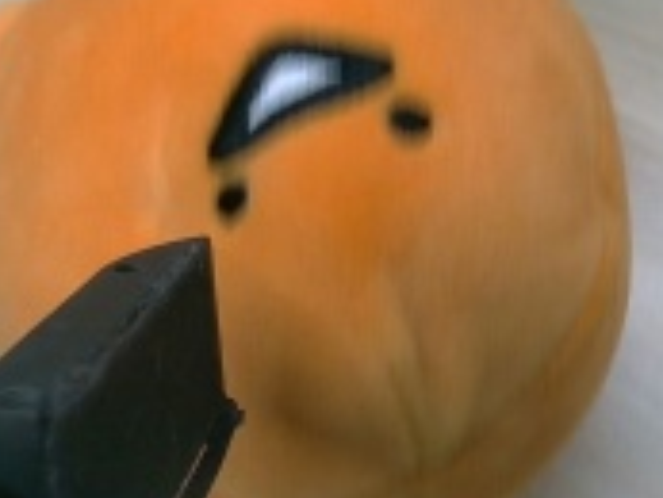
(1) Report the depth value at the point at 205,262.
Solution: 8.9 centimetres from the camera.
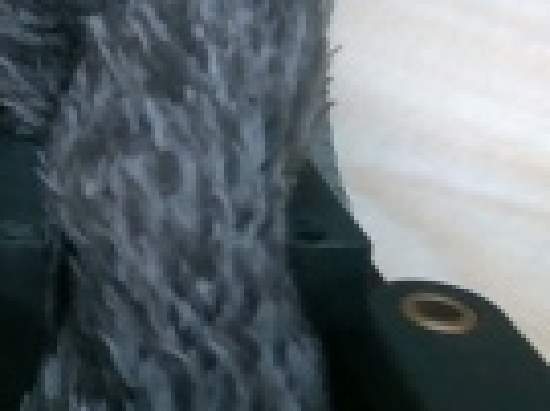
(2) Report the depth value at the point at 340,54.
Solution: 18.1 centimetres from the camera.
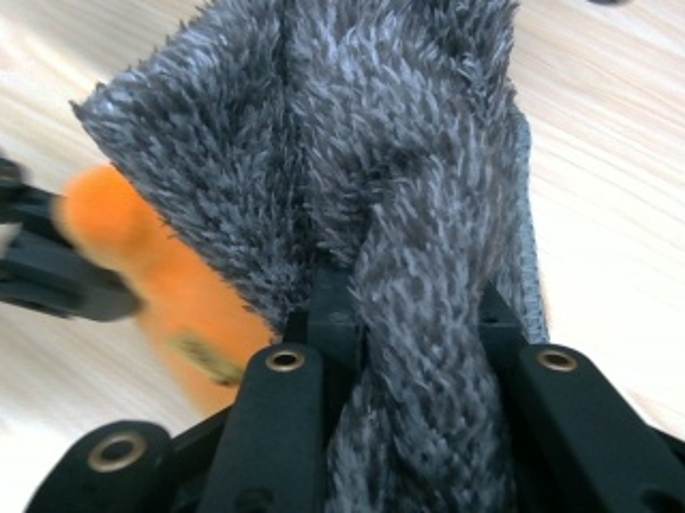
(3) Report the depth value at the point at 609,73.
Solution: 27.9 centimetres from the camera.
